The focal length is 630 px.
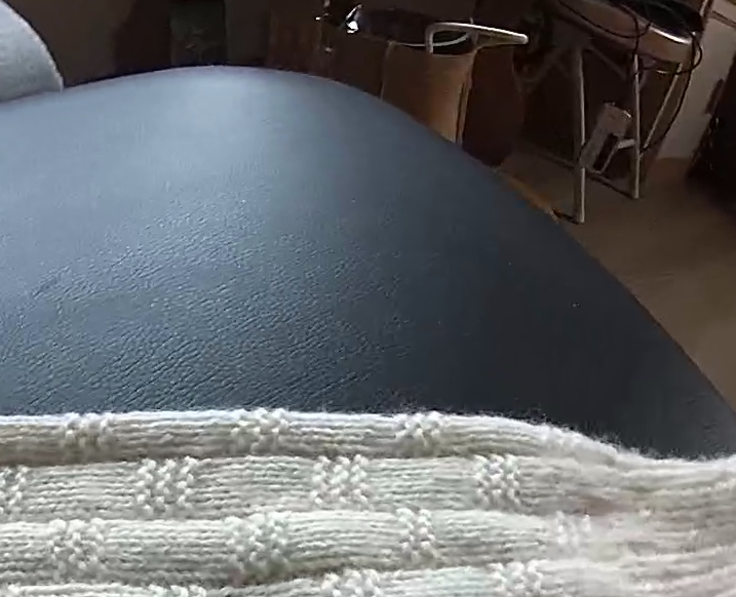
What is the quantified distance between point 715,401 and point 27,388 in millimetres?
230

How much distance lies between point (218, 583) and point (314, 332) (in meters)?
0.085

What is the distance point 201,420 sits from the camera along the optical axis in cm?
13.8

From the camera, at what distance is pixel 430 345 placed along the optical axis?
0.190 m

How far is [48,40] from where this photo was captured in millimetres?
973

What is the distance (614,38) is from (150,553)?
1.294 metres

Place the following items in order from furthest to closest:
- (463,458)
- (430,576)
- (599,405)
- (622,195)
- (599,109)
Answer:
(622,195)
(599,109)
(599,405)
(463,458)
(430,576)

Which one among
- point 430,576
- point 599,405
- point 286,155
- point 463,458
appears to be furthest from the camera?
point 286,155

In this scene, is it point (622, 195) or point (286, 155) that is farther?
point (622, 195)

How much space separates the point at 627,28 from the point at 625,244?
1.611 feet

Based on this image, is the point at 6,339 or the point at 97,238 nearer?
the point at 6,339

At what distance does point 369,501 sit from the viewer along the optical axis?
0.134 meters

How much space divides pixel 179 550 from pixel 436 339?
0.346 feet

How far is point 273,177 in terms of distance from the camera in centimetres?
24.4

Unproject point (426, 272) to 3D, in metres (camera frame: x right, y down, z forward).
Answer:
(0.020, -0.009, 0.217)

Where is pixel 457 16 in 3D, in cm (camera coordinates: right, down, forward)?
(17.6, -47.9, 99.6)

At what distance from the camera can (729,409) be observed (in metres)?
0.209

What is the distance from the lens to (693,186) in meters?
1.825

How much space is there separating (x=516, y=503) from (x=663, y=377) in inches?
3.87

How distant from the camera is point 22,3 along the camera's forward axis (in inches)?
35.50

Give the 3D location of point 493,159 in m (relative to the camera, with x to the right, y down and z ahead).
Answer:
(0.247, -0.271, 1.186)

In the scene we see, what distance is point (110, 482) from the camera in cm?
12.4

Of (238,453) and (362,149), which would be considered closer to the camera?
(238,453)
